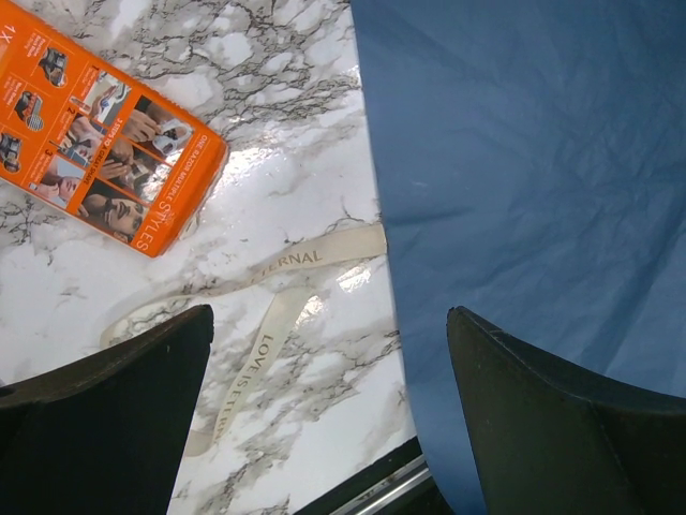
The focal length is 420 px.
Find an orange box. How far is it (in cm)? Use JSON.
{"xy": [93, 144], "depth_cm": 27.7}
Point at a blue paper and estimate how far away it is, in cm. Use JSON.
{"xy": [527, 120], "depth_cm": 34.5}
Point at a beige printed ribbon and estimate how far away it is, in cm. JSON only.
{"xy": [358, 244], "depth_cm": 34.1}
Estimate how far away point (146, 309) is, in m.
0.330
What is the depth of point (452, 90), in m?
0.331
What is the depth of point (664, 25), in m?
0.345
